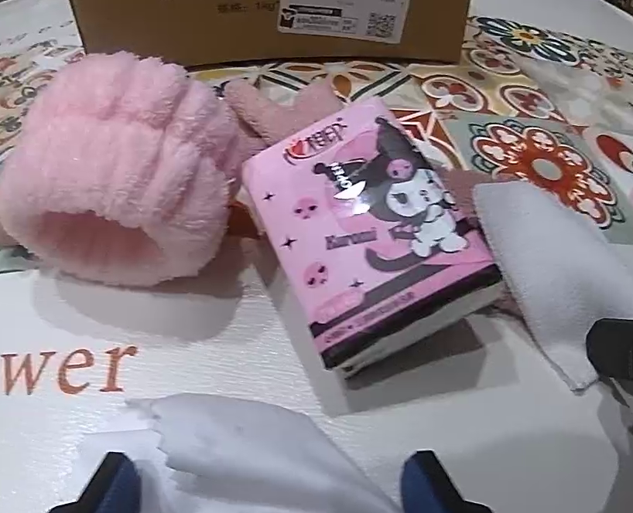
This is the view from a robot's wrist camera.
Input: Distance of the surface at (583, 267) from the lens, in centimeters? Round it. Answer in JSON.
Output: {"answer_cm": 14}
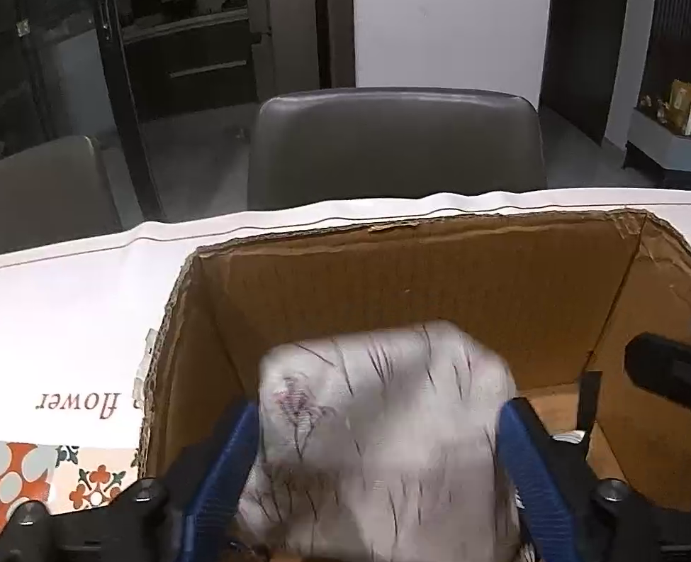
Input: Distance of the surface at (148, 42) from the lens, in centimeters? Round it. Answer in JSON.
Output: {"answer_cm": 258}
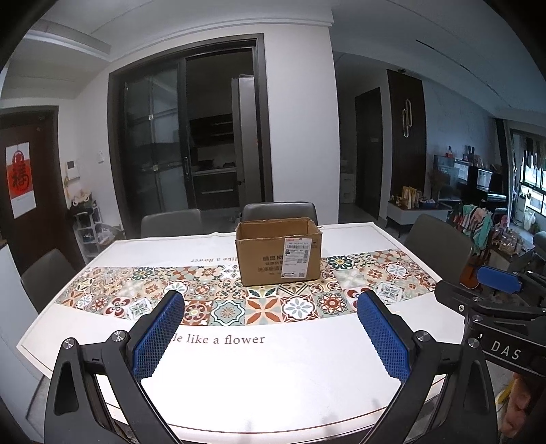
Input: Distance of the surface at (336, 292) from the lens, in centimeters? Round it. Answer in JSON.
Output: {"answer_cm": 55}
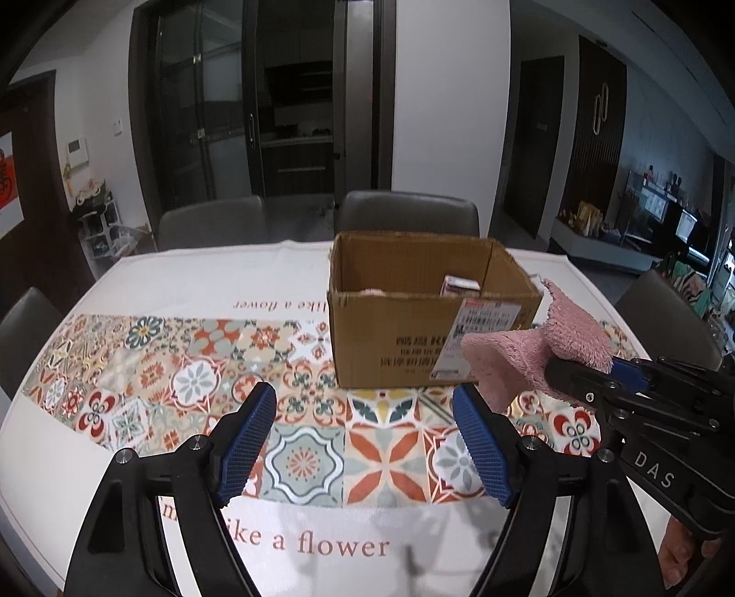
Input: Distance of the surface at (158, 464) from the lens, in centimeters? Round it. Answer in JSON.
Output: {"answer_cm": 6}
